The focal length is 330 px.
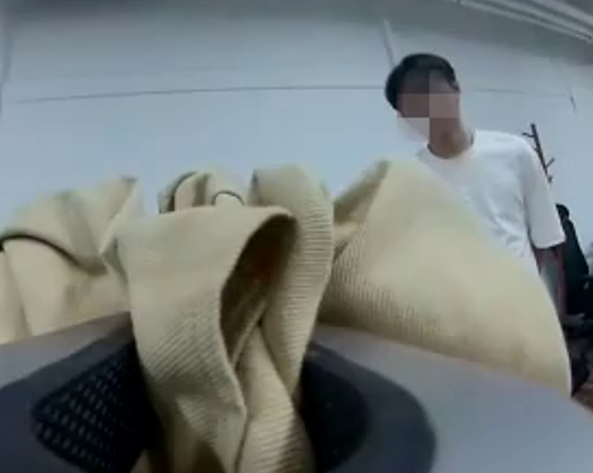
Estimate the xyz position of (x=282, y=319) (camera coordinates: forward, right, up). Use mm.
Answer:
(98, -4, -24)

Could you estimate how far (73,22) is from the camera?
1.38 m

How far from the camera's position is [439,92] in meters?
0.85

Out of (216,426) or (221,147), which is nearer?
(216,426)

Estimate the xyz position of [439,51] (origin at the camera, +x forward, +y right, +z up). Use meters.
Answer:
(2.350, 1.207, 1.380)

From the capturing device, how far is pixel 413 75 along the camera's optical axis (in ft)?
2.86

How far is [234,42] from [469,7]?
7.812 feet

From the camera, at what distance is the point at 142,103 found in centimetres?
155.8

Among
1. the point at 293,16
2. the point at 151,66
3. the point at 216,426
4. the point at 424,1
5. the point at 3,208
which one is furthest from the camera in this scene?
the point at 424,1

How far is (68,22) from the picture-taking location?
1.37 m

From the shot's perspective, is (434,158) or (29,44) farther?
(29,44)

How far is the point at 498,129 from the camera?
2.49 m

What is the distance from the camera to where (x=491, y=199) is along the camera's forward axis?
36.34 inches

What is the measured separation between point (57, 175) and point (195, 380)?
5.895 ft

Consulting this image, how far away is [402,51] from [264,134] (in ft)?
4.30

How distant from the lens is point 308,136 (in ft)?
6.26

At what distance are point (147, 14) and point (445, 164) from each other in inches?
72.75

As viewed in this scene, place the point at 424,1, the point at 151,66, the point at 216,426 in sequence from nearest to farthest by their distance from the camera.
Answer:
the point at 216,426
the point at 151,66
the point at 424,1

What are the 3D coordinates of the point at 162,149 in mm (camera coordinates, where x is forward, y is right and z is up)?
(1599, -703, 448)

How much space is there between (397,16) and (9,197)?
2948 millimetres

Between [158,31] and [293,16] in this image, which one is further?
[293,16]

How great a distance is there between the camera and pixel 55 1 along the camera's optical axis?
1322 mm

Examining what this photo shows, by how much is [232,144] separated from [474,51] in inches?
91.02
